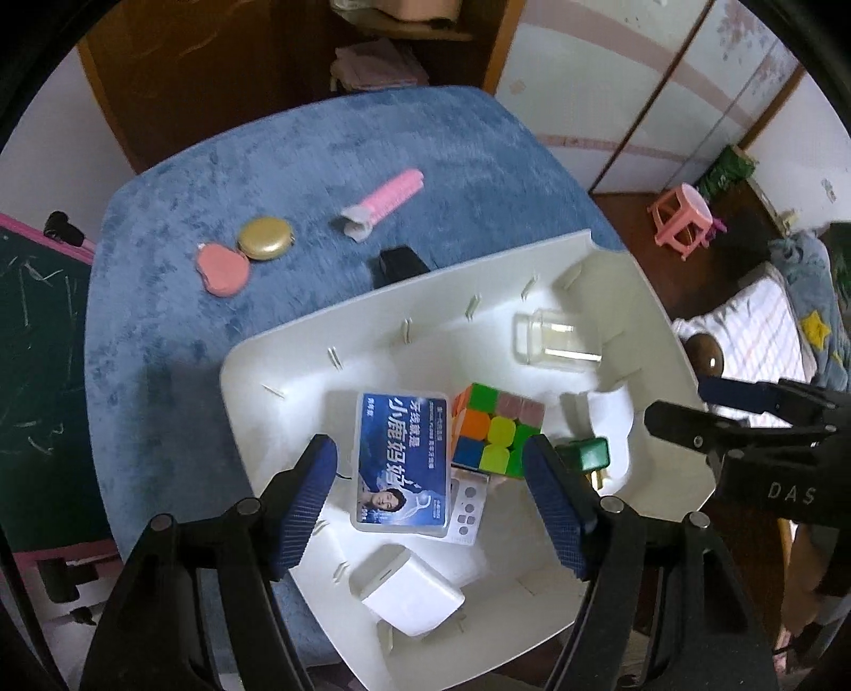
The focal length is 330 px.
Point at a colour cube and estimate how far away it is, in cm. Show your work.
Pixel: (492, 421)
Opposite edges: (480, 470), (504, 391)
Apparent size = √((504 − 480)² + (470 − 391)²) = 83 px
Real size ≈ 5.1 cm
Depth = focal length × real size / apparent size = 330 × 5.1 / 83 = 20.3 cm
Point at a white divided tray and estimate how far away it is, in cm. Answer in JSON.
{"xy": [447, 329], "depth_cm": 26.5}
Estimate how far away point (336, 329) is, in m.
0.196
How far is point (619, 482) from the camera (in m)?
0.242
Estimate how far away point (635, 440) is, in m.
0.253
